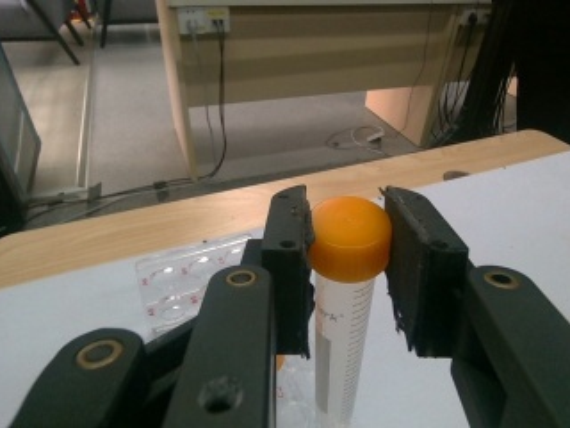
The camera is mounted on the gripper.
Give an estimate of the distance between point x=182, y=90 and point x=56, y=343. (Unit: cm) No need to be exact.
roughly 130 centimeters
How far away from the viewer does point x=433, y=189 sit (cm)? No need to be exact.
roughly 45 centimeters
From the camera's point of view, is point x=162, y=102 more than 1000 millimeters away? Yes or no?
yes
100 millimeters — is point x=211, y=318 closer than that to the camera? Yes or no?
yes
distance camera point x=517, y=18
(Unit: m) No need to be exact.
roughly 1.30 meters
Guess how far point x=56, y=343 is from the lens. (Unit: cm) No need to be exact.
roughly 29 centimeters
